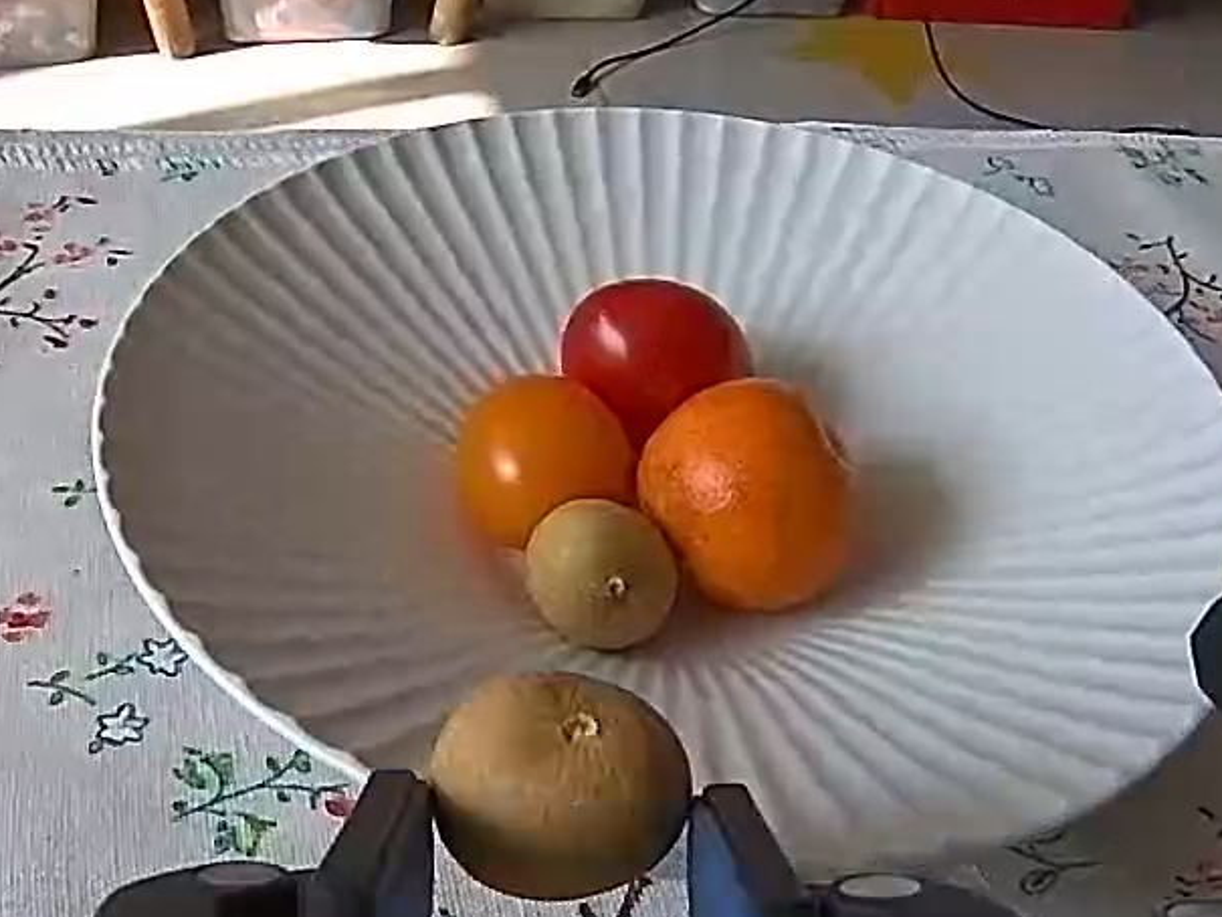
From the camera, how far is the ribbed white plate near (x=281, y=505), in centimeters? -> Measured from the camera, the ribbed white plate near (x=281, y=505) is 25cm away.
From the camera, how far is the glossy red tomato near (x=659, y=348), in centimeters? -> Measured from the camera, the glossy red tomato near (x=659, y=348) is 28cm away.
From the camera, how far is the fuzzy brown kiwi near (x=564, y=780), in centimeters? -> Measured from the camera, the fuzzy brown kiwi near (x=564, y=780) is 15cm away.
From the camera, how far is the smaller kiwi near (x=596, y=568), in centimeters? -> Measured from the camera, the smaller kiwi near (x=596, y=568) is 24cm away.
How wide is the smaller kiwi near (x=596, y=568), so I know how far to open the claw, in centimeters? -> For the smaller kiwi near (x=596, y=568), the width is 3cm.
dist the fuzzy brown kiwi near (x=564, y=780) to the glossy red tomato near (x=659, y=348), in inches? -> Between the fuzzy brown kiwi near (x=564, y=780) and the glossy red tomato near (x=659, y=348), the distance is 6in.
